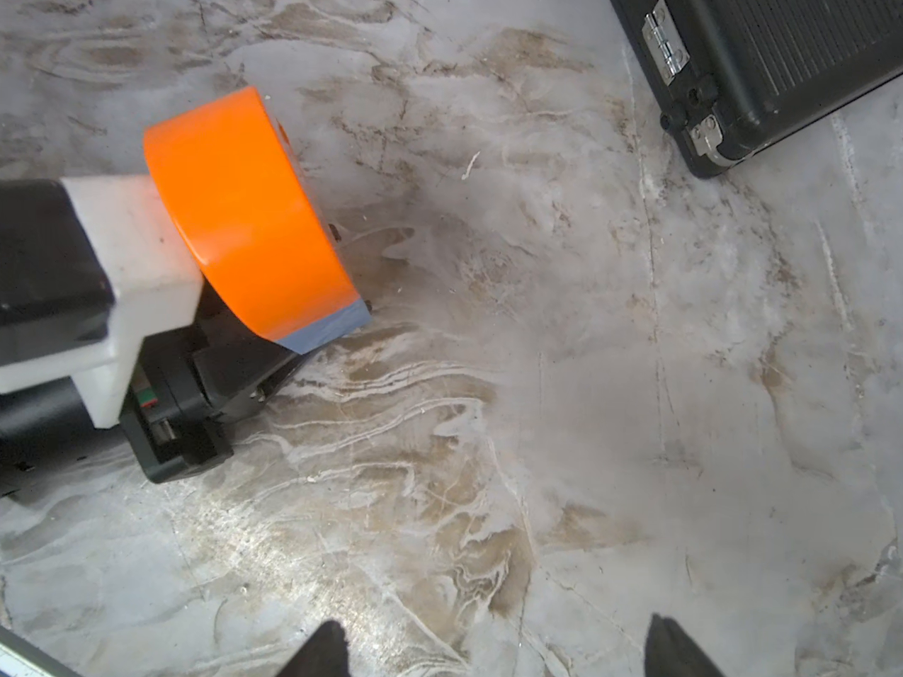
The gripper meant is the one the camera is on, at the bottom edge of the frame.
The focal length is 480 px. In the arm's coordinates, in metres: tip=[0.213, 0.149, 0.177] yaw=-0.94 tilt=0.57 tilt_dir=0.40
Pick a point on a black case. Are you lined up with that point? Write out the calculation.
Black case: pixel (764, 35)
Where the gripper would land: (459, 501)
Error right in the picture: about 0.138 m
Error up in the picture: about 0.215 m
Picture right, in the arm's axes = (cos(yaw), sin(yaw)) = (cos(-0.94), sin(-0.94)) = (0.590, -0.808)
Picture up, in the arm's axes = (-sin(yaw), cos(yaw)) = (0.808, 0.590)
Move = error right * picture right + error up * picture up = 0.138 * (0.590, -0.808) + 0.215 * (0.808, 0.590) = (0.255, 0.015) m
New position = tip + move = (0.213, 0.149) + (0.255, 0.015) = (0.468, 0.164) m
Length of the move = sqrt(0.255^2 + 0.015^2) = 0.255 m
Lined up (within 0.02 m)? 0.255 >= 0.02, so no
